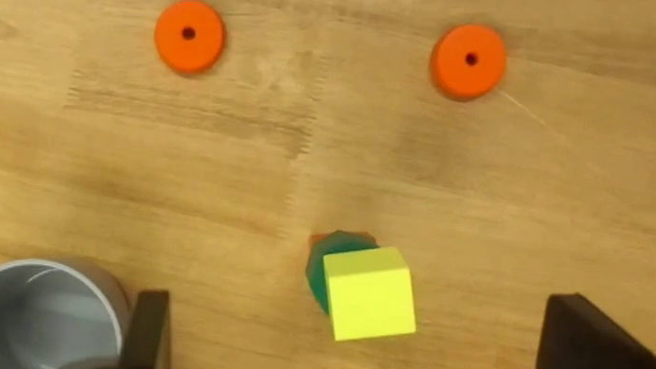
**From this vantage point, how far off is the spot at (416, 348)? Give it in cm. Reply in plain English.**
The spot at (416, 348) lies at roughly 39.5 cm from the camera.

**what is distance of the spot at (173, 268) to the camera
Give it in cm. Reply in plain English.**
The range from the camera to the spot at (173, 268) is 37.9 cm.

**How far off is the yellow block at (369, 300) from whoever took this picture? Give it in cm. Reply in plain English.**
Relative to the camera, the yellow block at (369, 300) sits at a depth of 29.4 cm.

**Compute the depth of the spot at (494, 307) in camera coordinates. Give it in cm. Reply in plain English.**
Looking through the camera, the spot at (494, 307) is about 39.8 cm away.

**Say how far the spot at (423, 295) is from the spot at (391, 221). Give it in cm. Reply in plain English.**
Taking depth into account, the spot at (423, 295) and the spot at (391, 221) are 4.5 cm apart.

